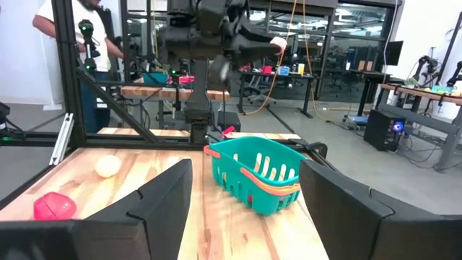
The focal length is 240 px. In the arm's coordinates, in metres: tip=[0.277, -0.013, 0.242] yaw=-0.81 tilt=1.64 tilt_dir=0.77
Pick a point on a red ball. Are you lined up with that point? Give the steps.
Red ball: at (55, 206)
Going straight down, the gripper lands: below the picture
Gap right in the picture ≈ -0.288 m
Gap up in the picture ≈ 0.227 m
Picture right, in the arm's axes = (cos(yaw), sin(yaw)) = (cos(-0.81), sin(-0.81)) = (0.689, -0.724)
Picture up, in the arm's axes = (-sin(yaw), cos(yaw)) = (0.724, 0.689)
Move = gap right * picture right + gap up * picture up = -0.288 * (0.689, -0.724) + 0.227 * (0.724, 0.689) = (-0.034, 0.365) m
Target = tip + move = (0.277, -0.013) + (-0.034, 0.365) = (0.243, 0.352) m
Length of the move = sqrt((-0.034)^2 + 0.365^2) = 0.367 m
Lined up (within 0.02 m)? 0.367 >= 0.02, so no
